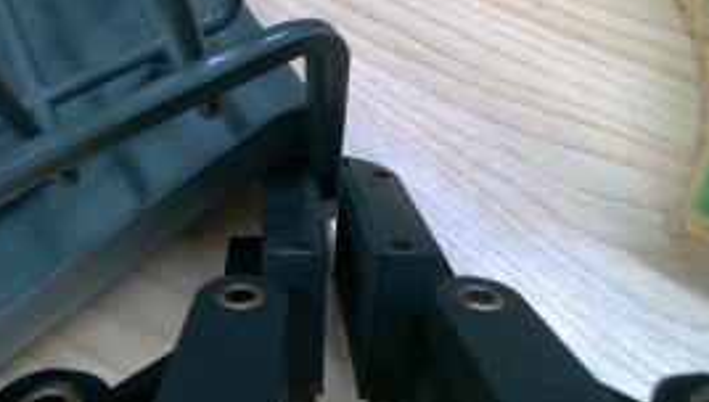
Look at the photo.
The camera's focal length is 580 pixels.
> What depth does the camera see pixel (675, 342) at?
The camera is separated from pixel (675, 342) by 0.113 m.
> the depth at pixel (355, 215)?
Relative to the camera, pixel (355, 215) sits at a depth of 0.086 m.
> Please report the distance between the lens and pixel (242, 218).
In this image, the depth of pixel (242, 218) is roughly 0.105 m.
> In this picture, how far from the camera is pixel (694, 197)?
Along the camera's viewing axis, pixel (694, 197) is 0.117 m out.
